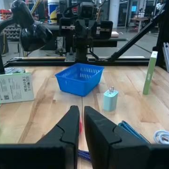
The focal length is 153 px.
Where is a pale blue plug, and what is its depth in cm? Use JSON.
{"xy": [110, 99], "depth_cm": 38.5}
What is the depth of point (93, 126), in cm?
7.8
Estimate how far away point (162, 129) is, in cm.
33.9
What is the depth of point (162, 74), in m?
0.614
